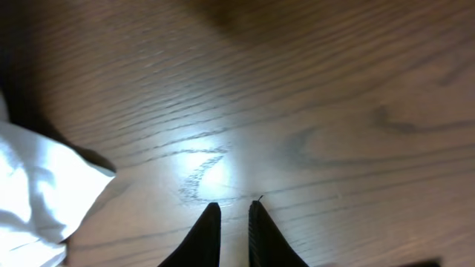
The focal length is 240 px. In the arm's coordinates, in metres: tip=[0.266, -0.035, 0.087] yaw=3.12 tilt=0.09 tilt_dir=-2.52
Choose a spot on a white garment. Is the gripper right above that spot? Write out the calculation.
White garment: pixel (53, 184)
Going straight down, the gripper lands at: (226, 130)
Offset right in the image ~ -0.145 m
Offset up in the image ~ -0.046 m
Image right, in the arm's axes = (cos(yaw), sin(yaw)) = (cos(3.12), sin(3.12)) = (-1.000, 0.022)
Image up, in the arm's axes = (-sin(yaw), cos(yaw)) = (-0.022, -1.000)
Move = offset right * image right + offset up * image up = -0.145 * (-1.000, 0.022) + (-0.046) * (-0.022, -1.000) = (0.146, 0.043) m
New position = tip + move = (0.266, -0.035) + (0.146, 0.043) = (0.412, 0.008) m
Distance to move = sqrt(0.146**2 + 0.043**2) = 0.152 m
Lined up (within 0.02 m)? 0.152 >= 0.02, so no
